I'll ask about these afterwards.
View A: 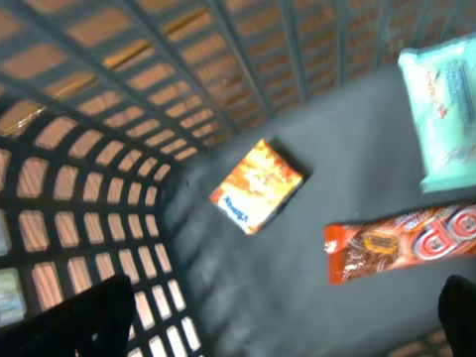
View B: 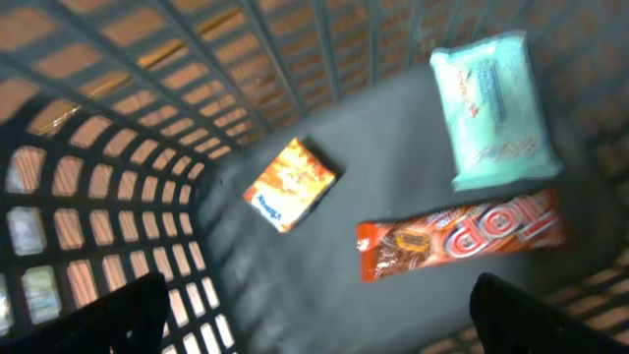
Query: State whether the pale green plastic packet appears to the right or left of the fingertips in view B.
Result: Right
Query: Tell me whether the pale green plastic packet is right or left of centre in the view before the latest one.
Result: Right
